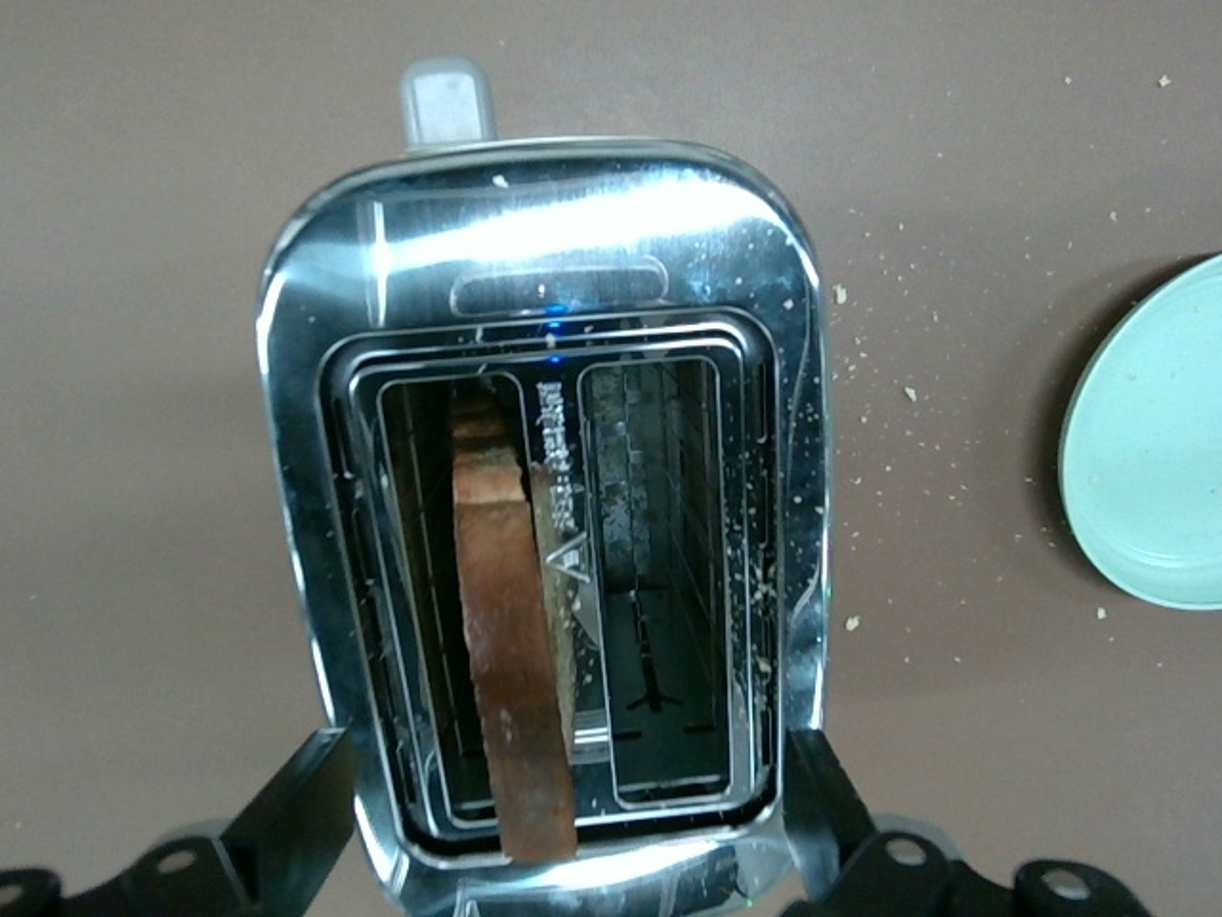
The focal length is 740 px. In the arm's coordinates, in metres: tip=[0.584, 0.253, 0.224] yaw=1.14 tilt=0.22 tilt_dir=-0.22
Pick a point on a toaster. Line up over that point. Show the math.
Toaster: at (617, 295)
Where the gripper would land: (571, 720)
Error right in the image: about 0.014 m
Error up in the image: about 0.094 m
Image right, in the arm's axes = (cos(yaw), sin(yaw)) = (cos(1.14), sin(1.14)) = (0.418, 0.909)
Image up, in the arm's axes = (-sin(yaw), cos(yaw)) = (-0.909, 0.418)
Move = error right * image right + error up * image up = 0.014 * (0.418, 0.909) + 0.094 * (-0.909, 0.418) = (-0.080, 0.052) m
Target = tip + move = (0.584, 0.253) + (-0.080, 0.052) = (0.504, 0.305) m
Distance to move = sqrt((-0.080)^2 + 0.052^2) = 0.095 m
Lined up to begin with (within 0.02 m)? 0.095 >= 0.02, so no
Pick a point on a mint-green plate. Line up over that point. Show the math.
Mint-green plate: at (1142, 428)
Where the gripper would land: (571, 720)
Error right in the image: about 0.308 m
Error up in the image: about 0.004 m
Image right, in the arm's axes = (cos(yaw), sin(yaw)) = (cos(1.14), sin(1.14)) = (0.418, 0.909)
Image up, in the arm's axes = (-sin(yaw), cos(yaw)) = (-0.909, 0.418)
Move = error right * image right + error up * image up = 0.308 * (0.418, 0.909) + 0.004 * (-0.909, 0.418) = (0.125, 0.282) m
Target = tip + move = (0.584, 0.253) + (0.125, 0.282) = (0.709, 0.535) m
Distance to move = sqrt(0.125^2 + 0.282^2) = 0.308 m
Lined up to begin with (within 0.02 m)? 0.308 >= 0.02, so no
